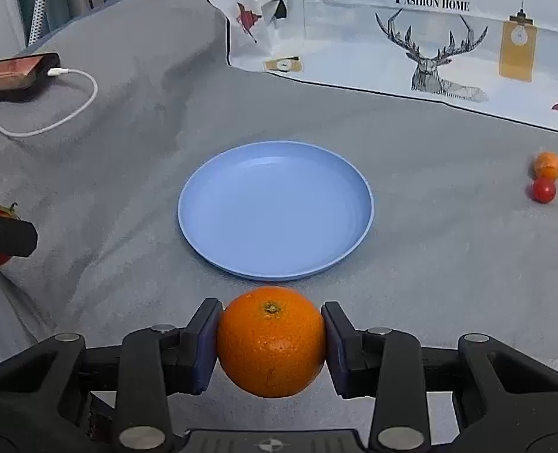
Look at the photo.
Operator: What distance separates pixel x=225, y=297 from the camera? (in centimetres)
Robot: About 38.8 centimeters.
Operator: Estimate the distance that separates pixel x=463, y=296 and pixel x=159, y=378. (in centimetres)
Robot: 35.6 centimeters
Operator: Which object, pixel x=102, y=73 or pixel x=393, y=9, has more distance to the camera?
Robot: It's pixel x=393, y=9.
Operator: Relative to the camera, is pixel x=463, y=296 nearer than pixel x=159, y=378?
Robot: nope
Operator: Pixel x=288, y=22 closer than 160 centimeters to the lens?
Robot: yep
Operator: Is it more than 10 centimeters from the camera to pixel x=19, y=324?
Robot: yep
